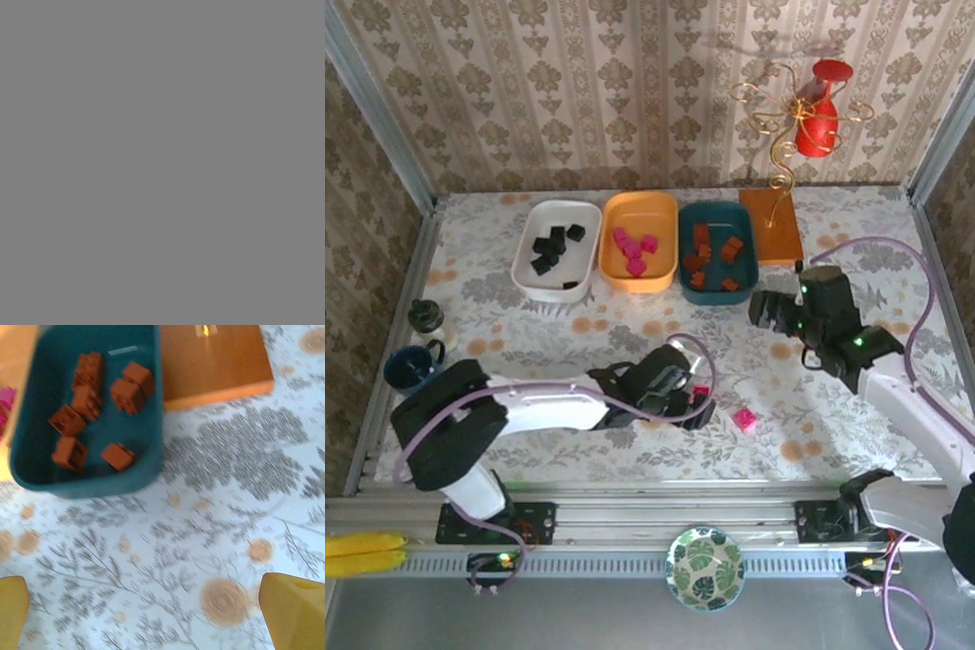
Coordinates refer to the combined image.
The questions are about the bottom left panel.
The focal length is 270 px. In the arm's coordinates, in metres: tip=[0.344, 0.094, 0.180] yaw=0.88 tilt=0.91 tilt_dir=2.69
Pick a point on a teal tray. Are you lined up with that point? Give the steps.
Teal tray: at (51, 380)
Spot straight below the gripper: (195, 601)
Error right in the picture ≈ -0.157 m
Error up in the picture ≈ 0.275 m
Picture right, in the arm's axes = (cos(yaw), sin(yaw)) = (cos(0.88), sin(0.88)) = (0.637, 0.771)
Picture up, in the arm's axes = (-sin(yaw), cos(yaw)) = (-0.771, 0.637)
Move = error right · picture right + error up · picture up = -0.157 · (0.637, 0.771) + 0.275 · (-0.771, 0.637) = (-0.312, 0.054) m
Target = tip + move = (0.344, 0.094) + (-0.312, 0.054) = (0.032, 0.148) m
Distance to move = √((-0.312)² + 0.054²) = 0.317 m
Lined up (within 0.02 m)? 0.317 ≥ 0.02, so no
